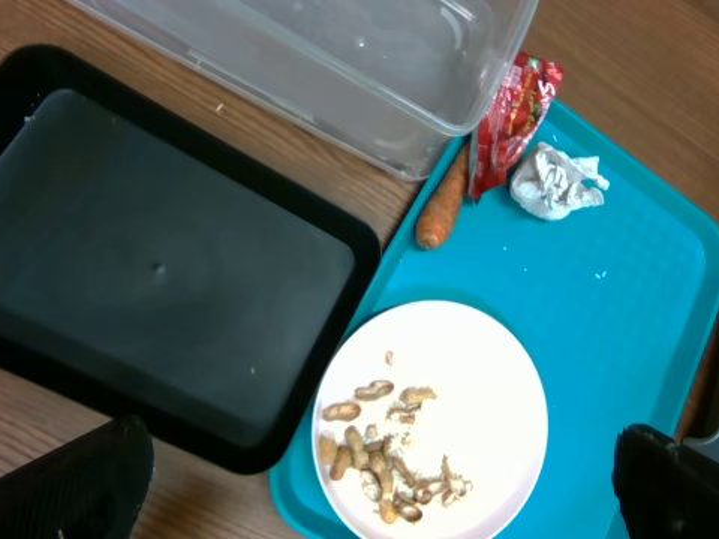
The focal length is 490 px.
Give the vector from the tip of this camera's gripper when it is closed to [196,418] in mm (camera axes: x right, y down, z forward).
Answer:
(-116, 69, 245)

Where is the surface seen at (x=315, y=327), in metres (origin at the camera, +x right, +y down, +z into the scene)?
(-0.033, 0.043, 0.367)

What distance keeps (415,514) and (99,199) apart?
0.32 meters

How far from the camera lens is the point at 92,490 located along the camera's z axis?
7.9 centimetres

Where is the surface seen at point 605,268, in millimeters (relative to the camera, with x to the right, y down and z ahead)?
(225, -1, 433)

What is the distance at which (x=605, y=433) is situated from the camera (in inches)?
16.17

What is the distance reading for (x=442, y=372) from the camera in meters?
0.38

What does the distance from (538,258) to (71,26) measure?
0.41 m

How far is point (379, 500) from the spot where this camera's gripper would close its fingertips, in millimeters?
286

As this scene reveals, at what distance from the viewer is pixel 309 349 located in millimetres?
363

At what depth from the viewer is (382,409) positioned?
36.3 centimetres

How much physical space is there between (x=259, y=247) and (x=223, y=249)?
0.084 ft

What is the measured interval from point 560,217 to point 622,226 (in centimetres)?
8.0

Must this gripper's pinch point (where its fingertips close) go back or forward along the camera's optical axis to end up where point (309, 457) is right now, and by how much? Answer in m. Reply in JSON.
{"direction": "forward", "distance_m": 0.256}

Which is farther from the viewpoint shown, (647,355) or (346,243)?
(647,355)

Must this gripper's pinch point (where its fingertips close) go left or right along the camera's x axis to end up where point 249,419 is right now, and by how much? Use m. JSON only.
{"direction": "left", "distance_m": 0.081}

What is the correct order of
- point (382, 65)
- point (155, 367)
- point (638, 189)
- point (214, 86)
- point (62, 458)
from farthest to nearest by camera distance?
point (638, 189) > point (382, 65) > point (214, 86) > point (155, 367) > point (62, 458)

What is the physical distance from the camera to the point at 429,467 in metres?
0.36

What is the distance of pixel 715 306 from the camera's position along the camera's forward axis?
44.2 cm

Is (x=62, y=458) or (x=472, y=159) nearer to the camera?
(x=62, y=458)

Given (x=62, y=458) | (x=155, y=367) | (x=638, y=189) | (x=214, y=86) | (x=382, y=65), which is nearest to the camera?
(x=62, y=458)

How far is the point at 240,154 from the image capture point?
0.36m

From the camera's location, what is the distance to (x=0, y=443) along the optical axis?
315mm

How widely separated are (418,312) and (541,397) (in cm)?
12.0

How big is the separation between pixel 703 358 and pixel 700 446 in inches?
3.32

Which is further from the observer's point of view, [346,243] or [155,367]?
[346,243]

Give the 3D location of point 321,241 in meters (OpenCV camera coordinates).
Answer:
(-0.029, -0.021, 0.376)
